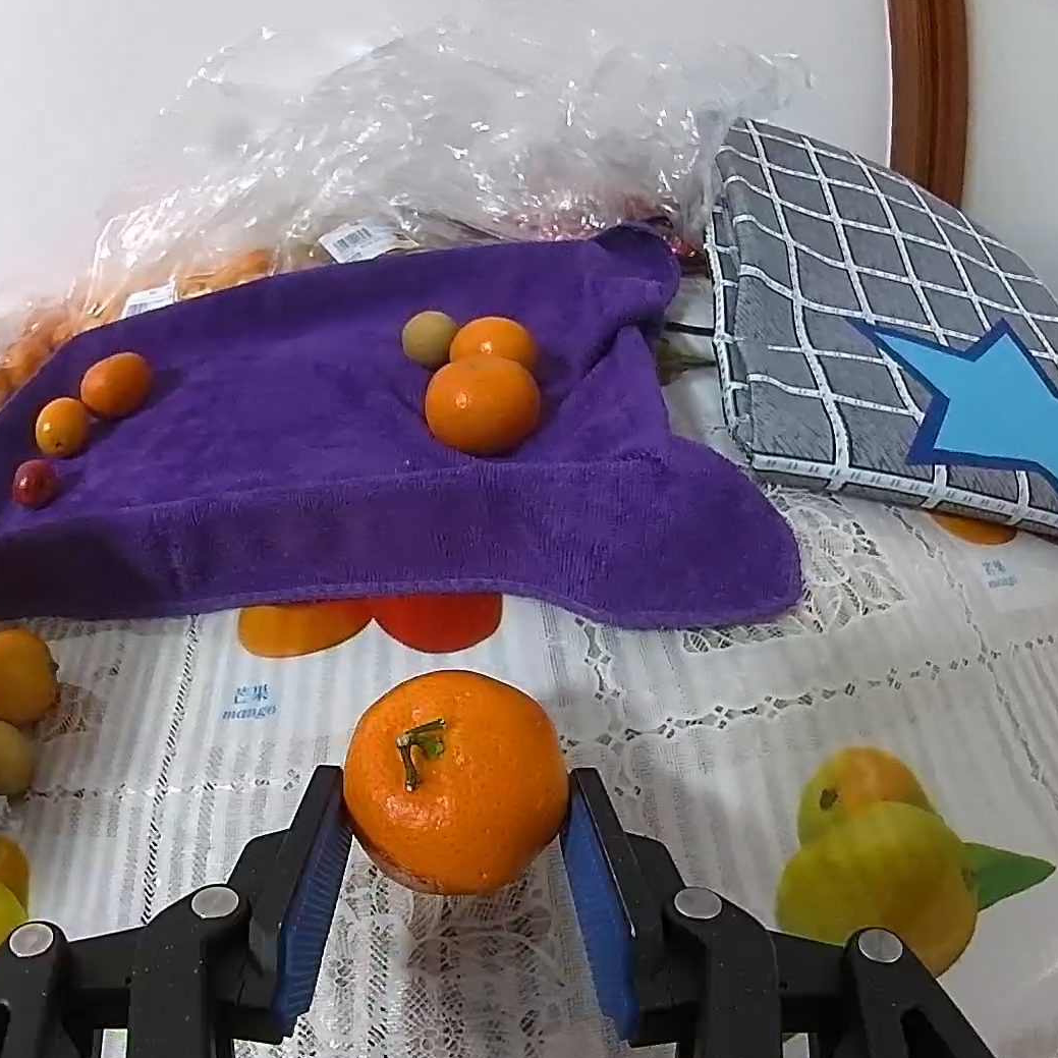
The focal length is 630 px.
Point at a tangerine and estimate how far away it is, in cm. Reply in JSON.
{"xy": [481, 406], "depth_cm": 20.2}
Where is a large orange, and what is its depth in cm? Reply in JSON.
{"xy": [452, 774], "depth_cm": 9.7}
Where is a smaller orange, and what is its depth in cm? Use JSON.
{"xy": [118, 383], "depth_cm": 28.0}
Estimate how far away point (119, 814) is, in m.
0.153
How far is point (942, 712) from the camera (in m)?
0.133
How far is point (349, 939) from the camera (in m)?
0.125
